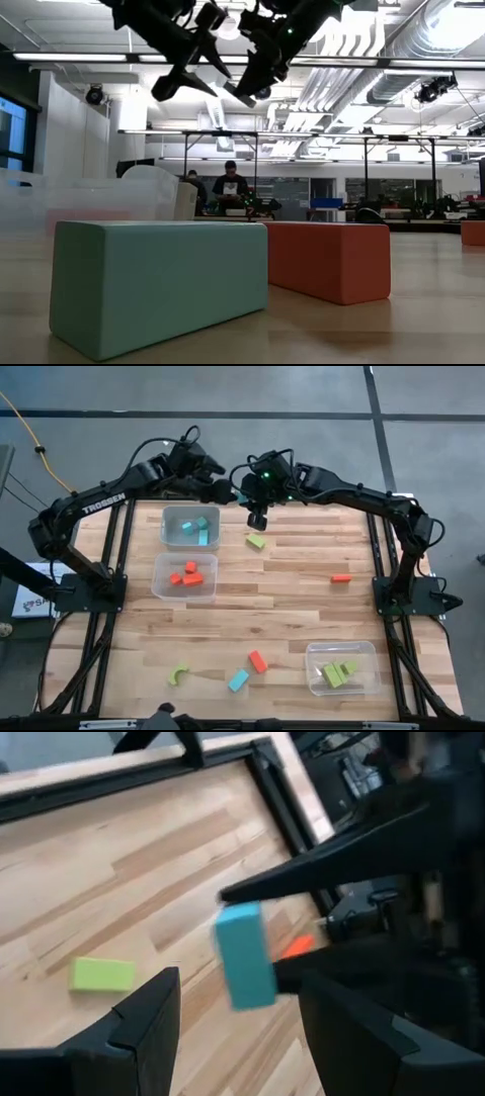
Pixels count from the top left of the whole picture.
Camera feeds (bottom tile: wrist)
Input: how much distance between gripper fingers and the block near (246, 955)
(Unit: mm)
Output: 10 millimeters.
